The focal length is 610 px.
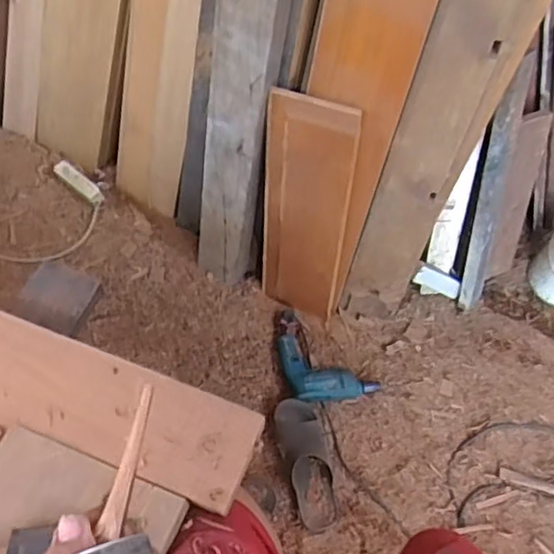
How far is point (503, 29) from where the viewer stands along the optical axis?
960 mm

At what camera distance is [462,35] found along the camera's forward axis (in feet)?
3.170

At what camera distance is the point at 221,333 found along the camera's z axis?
4.917 ft

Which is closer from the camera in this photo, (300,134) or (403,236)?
(300,134)

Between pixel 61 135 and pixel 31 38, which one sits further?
pixel 61 135

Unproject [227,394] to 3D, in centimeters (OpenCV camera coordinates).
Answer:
(-11.6, 27.6, 144.4)

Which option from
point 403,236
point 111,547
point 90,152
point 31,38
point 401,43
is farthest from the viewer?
point 90,152

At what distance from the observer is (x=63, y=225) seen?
5.356 feet

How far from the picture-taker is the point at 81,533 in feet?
1.017

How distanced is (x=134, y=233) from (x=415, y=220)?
0.745m

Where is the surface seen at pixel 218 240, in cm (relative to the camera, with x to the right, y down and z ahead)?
(-14.0, -8.7, 147.4)

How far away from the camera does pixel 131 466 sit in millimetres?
323

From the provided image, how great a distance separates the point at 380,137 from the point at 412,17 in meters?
0.228

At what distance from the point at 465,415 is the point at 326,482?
15.29 inches

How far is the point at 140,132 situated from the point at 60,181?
298 mm

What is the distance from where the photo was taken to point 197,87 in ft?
4.383

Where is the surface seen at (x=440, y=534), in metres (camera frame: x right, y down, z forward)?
(0.209, 0.330, 0.780)

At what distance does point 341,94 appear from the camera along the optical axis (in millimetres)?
1097

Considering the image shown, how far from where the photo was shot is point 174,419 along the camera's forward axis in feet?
2.153

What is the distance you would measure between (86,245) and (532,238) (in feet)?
3.954

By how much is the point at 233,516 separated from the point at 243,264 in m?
0.961

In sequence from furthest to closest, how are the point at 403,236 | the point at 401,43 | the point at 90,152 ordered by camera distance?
the point at 90,152 > the point at 403,236 > the point at 401,43

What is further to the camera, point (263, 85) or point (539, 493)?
point (539, 493)
